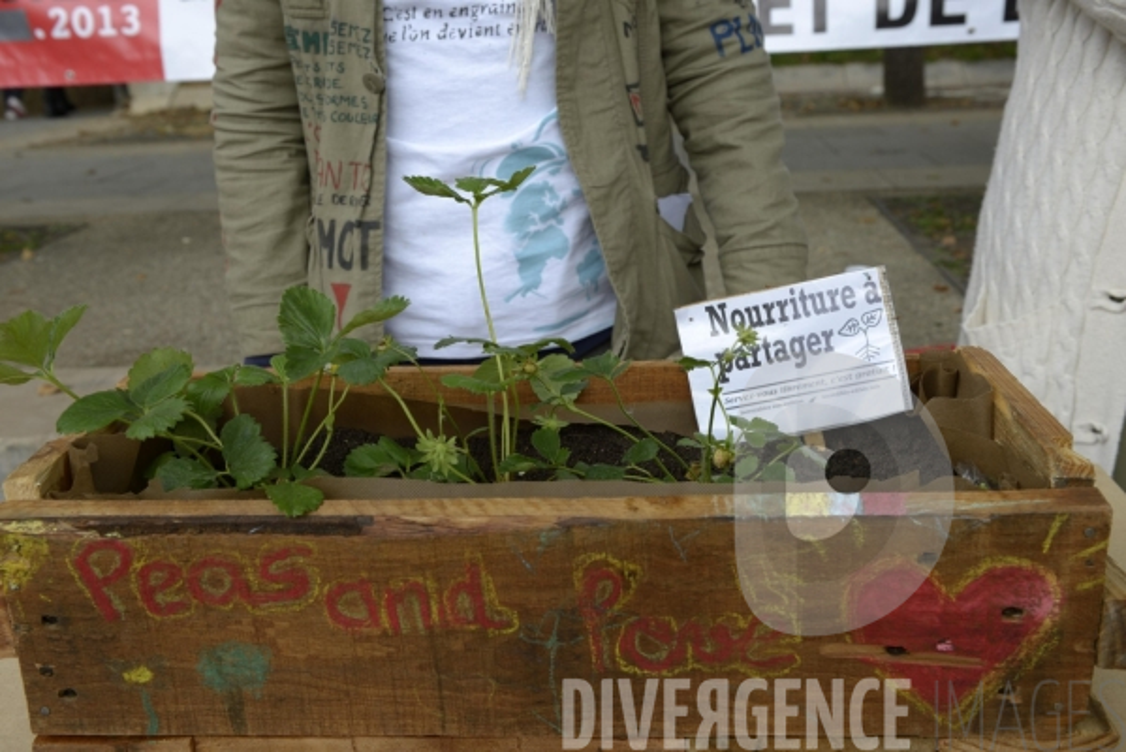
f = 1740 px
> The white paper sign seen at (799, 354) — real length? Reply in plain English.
I'd put the white paper sign seen at (799, 354) at 0.17 meters.
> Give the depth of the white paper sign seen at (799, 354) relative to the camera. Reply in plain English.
I'd say 1.40 meters.
